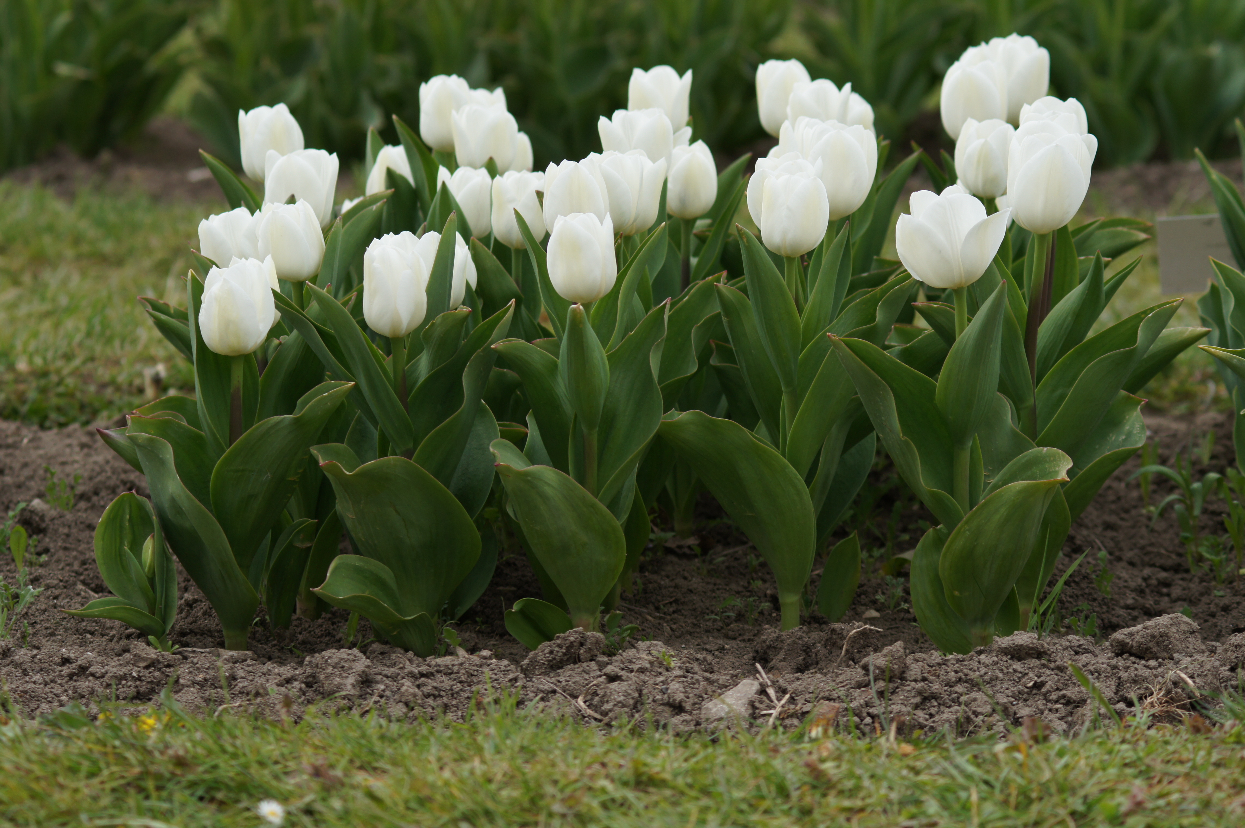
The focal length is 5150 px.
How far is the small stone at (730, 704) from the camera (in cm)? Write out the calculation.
Edge pixels: (702, 722), (760, 686)
Actual span ≈ 4.9 cm
Span in pixels = sqrt((760 - 702)^2 + (722 - 686)^2) = 68 px
Distance = focal length * actual span / span in pixels = 5150 * 4.9 / 68 = 371.1 cm
